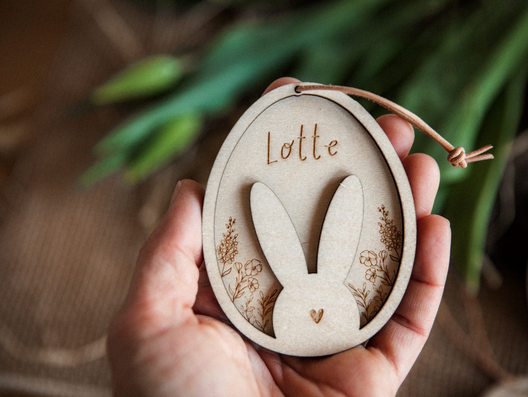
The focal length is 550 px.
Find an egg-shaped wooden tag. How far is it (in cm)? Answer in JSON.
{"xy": [308, 222], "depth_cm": 20.4}
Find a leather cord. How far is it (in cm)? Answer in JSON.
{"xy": [411, 118], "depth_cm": 19.8}
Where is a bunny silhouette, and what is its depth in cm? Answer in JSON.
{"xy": [321, 289], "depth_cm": 19.9}
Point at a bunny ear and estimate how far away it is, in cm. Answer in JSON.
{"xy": [340, 230], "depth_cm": 20.1}
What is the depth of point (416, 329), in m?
0.200
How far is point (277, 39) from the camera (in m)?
0.301
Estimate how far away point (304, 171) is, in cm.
20.4
